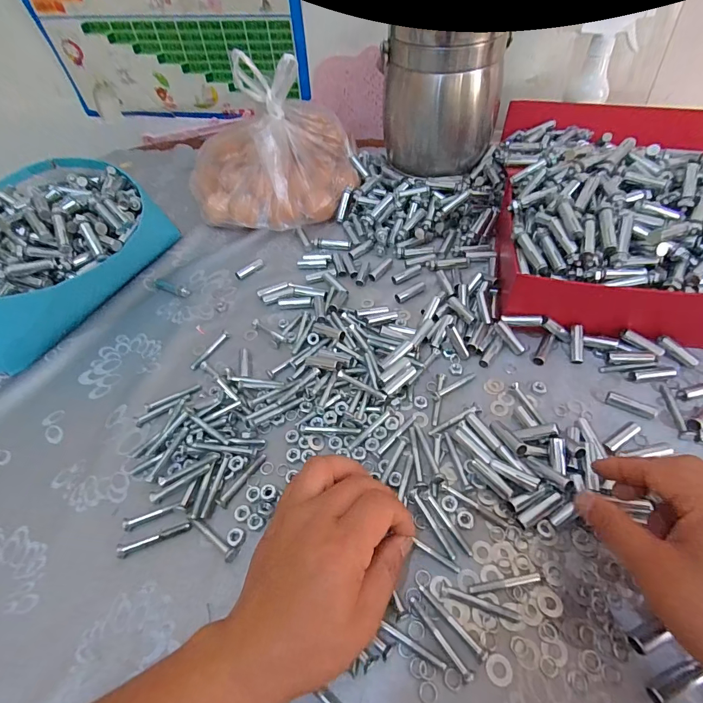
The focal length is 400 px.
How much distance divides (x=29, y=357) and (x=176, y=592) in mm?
320

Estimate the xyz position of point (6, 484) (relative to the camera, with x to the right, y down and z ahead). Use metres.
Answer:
(-0.317, 0.123, 0.367)

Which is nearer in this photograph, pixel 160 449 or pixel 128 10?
pixel 160 449

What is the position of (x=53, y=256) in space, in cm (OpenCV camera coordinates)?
(-31.9, -10.2, 42.9)

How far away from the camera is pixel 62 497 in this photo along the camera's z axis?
13.94 inches

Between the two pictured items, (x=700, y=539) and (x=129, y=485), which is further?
(x=129, y=485)

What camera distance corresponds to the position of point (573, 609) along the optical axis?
0.277 m

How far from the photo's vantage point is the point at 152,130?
0.811 metres

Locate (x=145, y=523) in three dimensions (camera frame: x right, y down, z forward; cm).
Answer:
(-17.1, 14.3, 33.2)

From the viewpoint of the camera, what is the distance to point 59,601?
306mm

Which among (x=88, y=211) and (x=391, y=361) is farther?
(x=88, y=211)

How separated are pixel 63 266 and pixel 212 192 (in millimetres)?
226

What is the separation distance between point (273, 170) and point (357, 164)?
145 millimetres

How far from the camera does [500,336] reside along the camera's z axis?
1.370ft

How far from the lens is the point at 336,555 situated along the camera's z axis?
222 mm

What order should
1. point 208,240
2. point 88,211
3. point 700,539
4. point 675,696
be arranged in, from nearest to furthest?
point 700,539 < point 675,696 < point 88,211 < point 208,240

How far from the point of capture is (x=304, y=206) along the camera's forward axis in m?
0.551

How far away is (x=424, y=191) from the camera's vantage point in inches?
21.52

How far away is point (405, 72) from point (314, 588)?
1.914 feet

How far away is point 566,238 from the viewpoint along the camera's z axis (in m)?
0.384

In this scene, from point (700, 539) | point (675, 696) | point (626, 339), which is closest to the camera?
point (700, 539)

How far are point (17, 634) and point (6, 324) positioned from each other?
292mm

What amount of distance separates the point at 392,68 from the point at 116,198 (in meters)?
0.387
